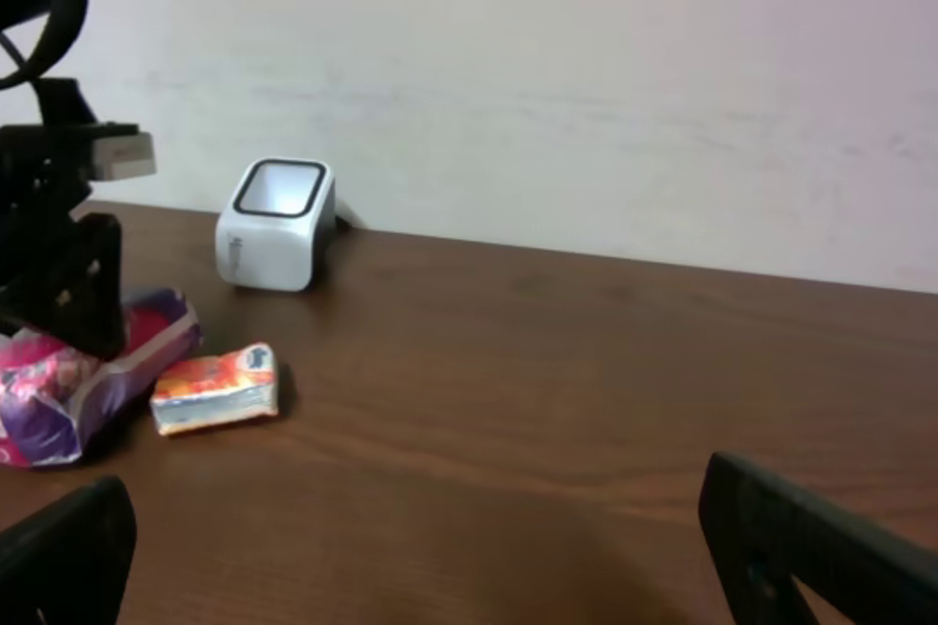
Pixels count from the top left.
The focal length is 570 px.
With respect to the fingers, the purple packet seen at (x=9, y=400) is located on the left.
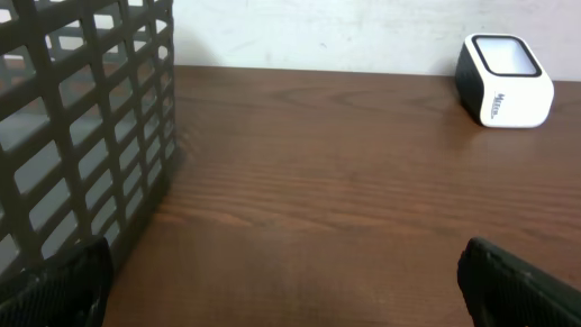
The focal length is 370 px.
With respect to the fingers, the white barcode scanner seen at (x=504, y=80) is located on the right.
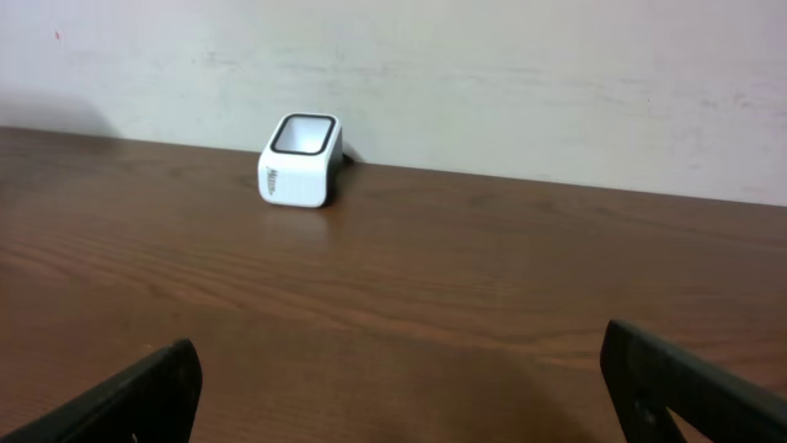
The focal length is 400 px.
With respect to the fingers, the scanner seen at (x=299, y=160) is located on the left.
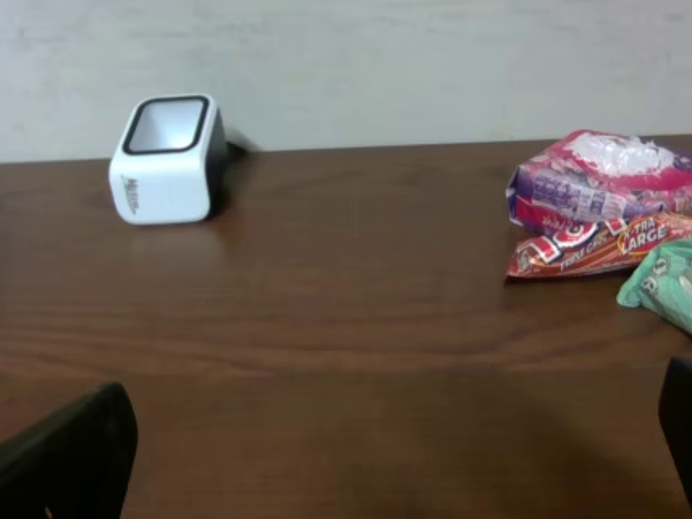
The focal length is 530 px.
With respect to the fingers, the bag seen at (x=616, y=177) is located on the right.
